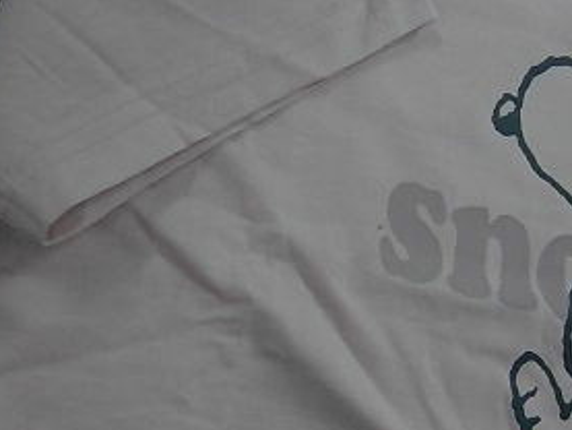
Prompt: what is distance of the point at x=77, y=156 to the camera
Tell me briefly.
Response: Estimated at 26.7 cm.

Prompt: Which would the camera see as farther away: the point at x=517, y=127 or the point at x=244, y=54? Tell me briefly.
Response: The point at x=517, y=127 is the more distant one.

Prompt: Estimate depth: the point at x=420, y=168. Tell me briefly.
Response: 33.1 cm.

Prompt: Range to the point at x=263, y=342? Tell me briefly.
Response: The camera is 29.0 cm from the point at x=263, y=342.

